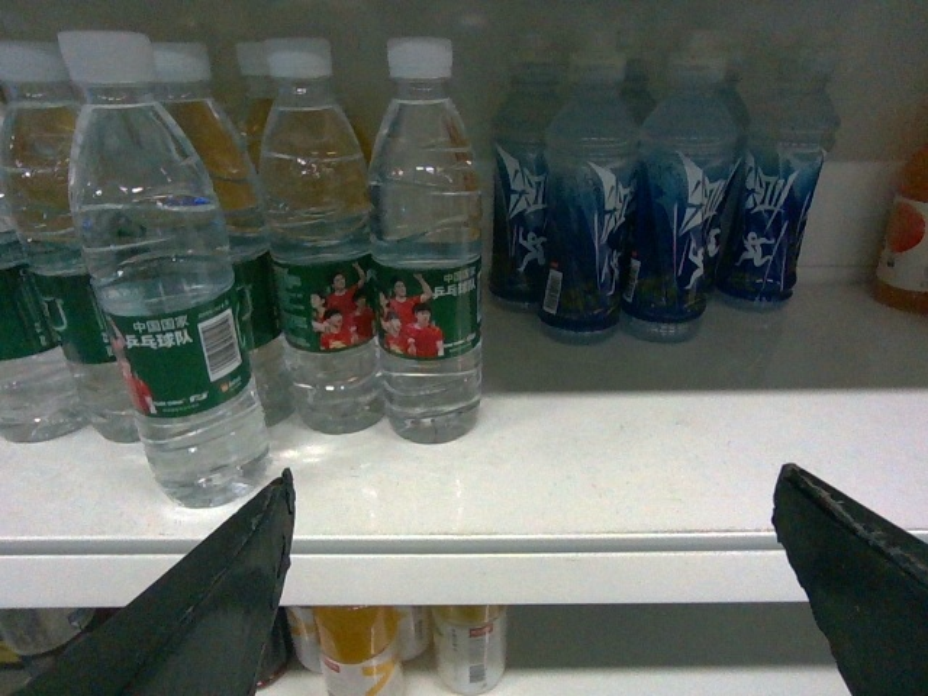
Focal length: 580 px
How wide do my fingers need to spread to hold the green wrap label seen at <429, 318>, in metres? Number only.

0.057

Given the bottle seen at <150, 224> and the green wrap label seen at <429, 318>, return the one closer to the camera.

bottle

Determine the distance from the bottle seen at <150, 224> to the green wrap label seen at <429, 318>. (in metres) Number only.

0.138

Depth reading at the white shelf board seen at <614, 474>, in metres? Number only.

0.339

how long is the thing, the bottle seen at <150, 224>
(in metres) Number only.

0.222

